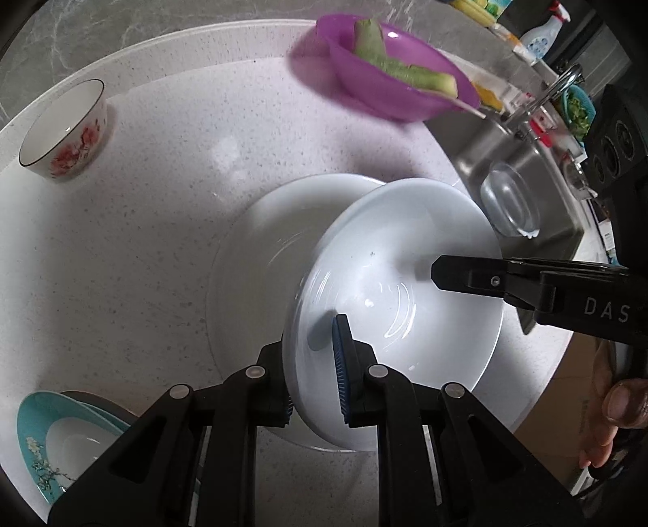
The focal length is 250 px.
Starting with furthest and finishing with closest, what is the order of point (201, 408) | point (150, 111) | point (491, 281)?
point (150, 111) > point (491, 281) > point (201, 408)

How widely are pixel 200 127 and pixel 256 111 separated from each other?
0.173 feet

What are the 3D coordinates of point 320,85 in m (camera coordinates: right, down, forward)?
(0.000, -0.203, 0.225)

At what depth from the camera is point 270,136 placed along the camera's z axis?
7.15 inches

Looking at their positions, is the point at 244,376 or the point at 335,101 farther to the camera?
the point at 335,101

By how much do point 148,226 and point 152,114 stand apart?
5.20 inches

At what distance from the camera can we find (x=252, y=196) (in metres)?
0.160

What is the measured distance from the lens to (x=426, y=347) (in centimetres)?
13.5

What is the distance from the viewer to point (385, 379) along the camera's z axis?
74mm

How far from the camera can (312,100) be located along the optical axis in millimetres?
210

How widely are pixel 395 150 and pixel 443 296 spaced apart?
14.7 centimetres

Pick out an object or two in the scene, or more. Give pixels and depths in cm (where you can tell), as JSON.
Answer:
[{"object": "white bowl", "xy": [405, 260], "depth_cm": 13.3}, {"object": "teal floral plate", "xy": [52, 438]}, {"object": "larger white plate", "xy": [259, 260]}, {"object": "glass dish", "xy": [510, 203]}]

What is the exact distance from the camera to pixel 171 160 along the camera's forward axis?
0.510 feet

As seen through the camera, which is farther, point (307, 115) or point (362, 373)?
point (307, 115)

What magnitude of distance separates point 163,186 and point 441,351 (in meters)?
0.217

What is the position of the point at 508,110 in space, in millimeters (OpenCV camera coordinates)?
(676, -568, 569)

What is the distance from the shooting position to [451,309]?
0.136 m

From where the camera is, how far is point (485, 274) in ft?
0.379
